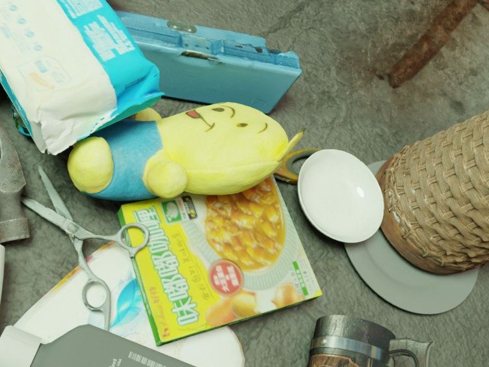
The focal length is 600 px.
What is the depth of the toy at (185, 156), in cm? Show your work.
Opposite edges: (68, 159), (302, 136)
Real size parallel to the image plane ≈ 22.4 cm
Apparent size = √((302 - 68)² + (159 - 136)²) = 235 px
Distance from the camera = focal length × real size / apparent size = 600 × 22.4 / 235 = 57.2 cm
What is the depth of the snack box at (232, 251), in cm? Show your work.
Opposite edges: (136, 277), (296, 228)
Real size parallel to the image plane ≈ 16.1 cm
Apparent size = √((296 - 136)² + (277 - 228)²) = 167 px
Distance from the camera = focal length × real size / apparent size = 600 × 16.1 / 167 = 57.8 cm
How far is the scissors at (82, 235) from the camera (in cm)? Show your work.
Opposite edges: (39, 166), (108, 330)
Real size parallel to the image plane ≈ 16.3 cm
Apparent size = √((108 - 39)² + (330 - 166)²) = 178 px
Distance from the camera = focal length × real size / apparent size = 600 × 16.3 / 178 = 54.9 cm
